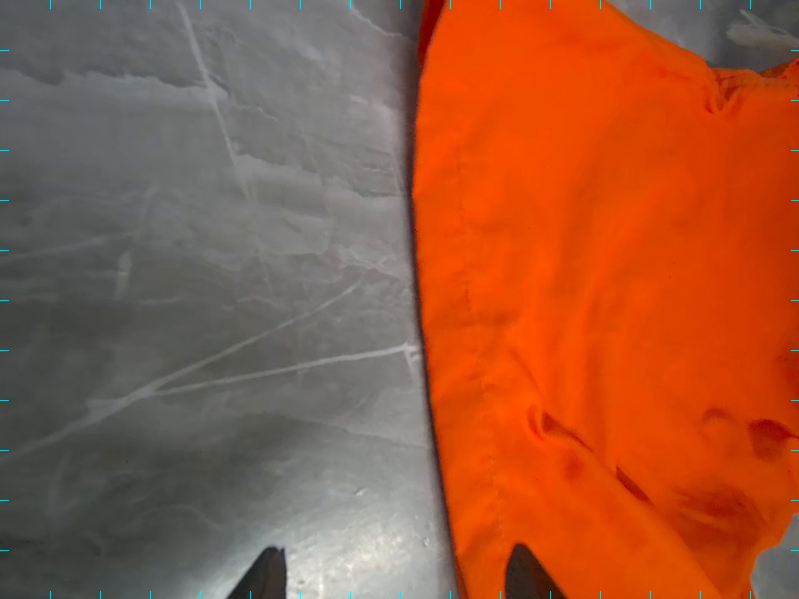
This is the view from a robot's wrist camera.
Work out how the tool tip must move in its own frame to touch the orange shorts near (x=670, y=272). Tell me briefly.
About 15.2 cm to the right, 0.9 cm up and 15.6 cm forward.

